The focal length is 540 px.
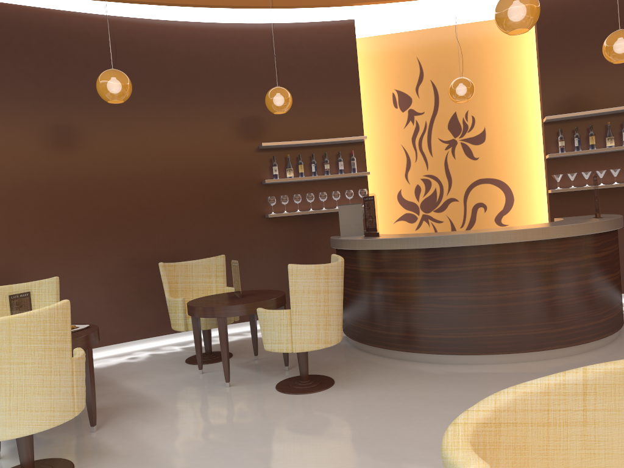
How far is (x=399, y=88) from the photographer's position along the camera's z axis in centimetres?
761

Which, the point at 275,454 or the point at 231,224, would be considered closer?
the point at 275,454

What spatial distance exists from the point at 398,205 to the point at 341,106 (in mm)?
1681

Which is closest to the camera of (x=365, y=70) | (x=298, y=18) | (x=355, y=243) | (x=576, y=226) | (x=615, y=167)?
(x=576, y=226)

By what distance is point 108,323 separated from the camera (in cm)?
605

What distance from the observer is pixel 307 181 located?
6905 millimetres

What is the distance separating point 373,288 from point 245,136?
283cm

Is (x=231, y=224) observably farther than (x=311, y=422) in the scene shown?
Yes

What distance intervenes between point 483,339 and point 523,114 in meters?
4.13

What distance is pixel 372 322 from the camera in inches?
197

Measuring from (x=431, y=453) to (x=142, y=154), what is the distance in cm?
471

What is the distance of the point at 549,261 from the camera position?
4.41 meters

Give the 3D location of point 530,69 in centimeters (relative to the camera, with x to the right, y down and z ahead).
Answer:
(296, -223, 733)

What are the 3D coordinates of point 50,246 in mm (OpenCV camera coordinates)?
(-2780, 133, 5740)

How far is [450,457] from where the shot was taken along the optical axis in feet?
2.47

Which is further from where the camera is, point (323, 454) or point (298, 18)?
point (298, 18)

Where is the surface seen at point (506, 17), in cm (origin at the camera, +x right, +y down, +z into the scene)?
(132, -147, 367)

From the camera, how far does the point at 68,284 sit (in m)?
5.83

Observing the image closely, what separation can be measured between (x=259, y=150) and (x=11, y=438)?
15.1 feet

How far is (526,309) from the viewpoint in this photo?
14.4 ft

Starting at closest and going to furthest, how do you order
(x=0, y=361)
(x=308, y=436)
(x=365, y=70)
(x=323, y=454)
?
(x=0, y=361)
(x=323, y=454)
(x=308, y=436)
(x=365, y=70)

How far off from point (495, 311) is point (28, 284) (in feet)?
13.1

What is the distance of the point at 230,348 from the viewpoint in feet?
19.2
